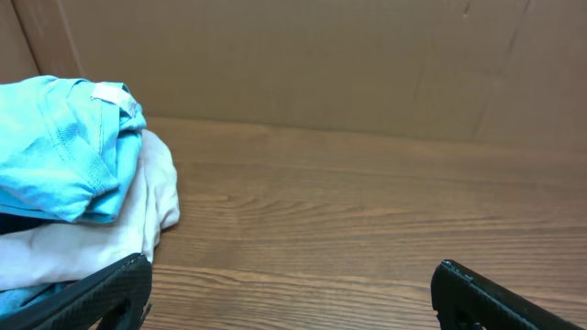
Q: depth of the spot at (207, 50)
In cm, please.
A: 55.2 centimetres
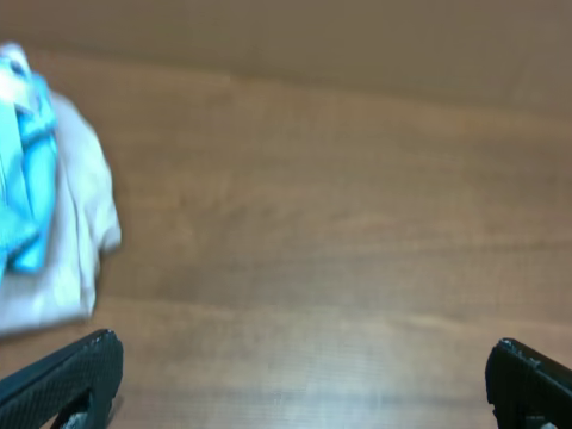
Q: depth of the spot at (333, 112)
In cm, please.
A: 54.5 centimetres
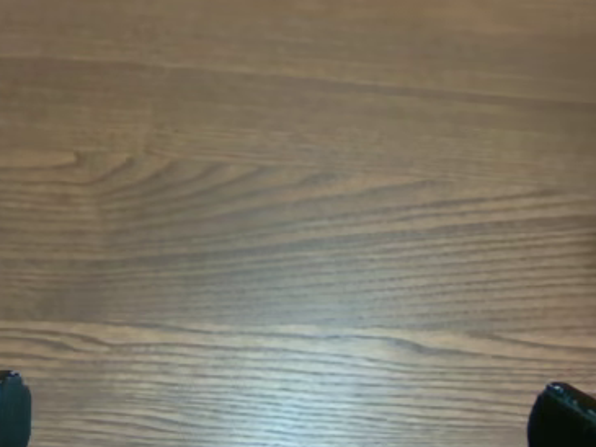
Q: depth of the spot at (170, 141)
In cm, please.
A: 38.4 centimetres
